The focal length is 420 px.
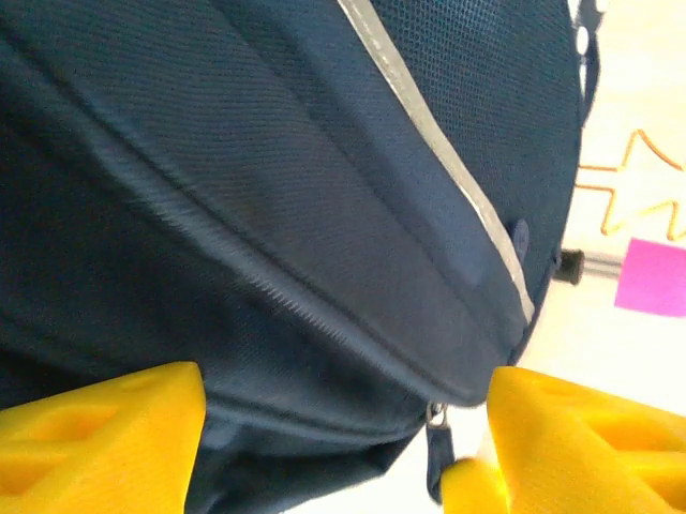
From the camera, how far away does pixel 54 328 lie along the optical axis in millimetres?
80

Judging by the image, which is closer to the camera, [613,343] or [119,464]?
[119,464]

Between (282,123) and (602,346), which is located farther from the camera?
(602,346)

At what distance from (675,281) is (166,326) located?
0.522 meters

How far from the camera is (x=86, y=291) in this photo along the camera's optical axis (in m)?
0.083

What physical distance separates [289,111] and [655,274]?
0.504 metres

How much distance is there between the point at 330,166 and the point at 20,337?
2.75 inches

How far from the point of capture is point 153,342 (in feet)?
0.306

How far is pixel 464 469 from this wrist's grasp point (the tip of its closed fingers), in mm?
84

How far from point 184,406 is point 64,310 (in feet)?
0.098

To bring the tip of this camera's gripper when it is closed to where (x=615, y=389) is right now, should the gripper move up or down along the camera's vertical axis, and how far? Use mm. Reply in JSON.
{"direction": "down", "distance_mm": 191}

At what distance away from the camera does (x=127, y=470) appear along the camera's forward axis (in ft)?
0.208

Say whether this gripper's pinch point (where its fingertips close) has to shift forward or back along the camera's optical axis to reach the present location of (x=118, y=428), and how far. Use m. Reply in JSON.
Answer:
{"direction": "back", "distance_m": 0.031}

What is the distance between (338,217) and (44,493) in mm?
71

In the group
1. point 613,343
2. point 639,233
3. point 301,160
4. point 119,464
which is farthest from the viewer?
point 613,343

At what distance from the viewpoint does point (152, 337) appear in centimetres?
9.3

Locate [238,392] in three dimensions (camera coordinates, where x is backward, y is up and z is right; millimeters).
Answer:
(-108, -35, -26)

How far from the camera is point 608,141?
59.0 cm

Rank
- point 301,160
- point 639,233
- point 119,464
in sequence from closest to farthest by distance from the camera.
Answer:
point 119,464 < point 301,160 < point 639,233

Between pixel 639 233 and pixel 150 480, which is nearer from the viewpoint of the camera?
pixel 150 480

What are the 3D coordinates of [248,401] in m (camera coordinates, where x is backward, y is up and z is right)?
(-0.110, -0.039, -0.025)

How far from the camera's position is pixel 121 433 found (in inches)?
2.48

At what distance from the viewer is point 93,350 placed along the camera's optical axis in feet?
0.279

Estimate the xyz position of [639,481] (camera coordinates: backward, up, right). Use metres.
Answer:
(-0.055, -0.030, 0.039)

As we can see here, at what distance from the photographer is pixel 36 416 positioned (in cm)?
6.7

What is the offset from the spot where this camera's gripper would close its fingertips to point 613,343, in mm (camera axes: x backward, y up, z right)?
(-628, -124, 473)

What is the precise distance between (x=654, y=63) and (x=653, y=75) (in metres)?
0.015
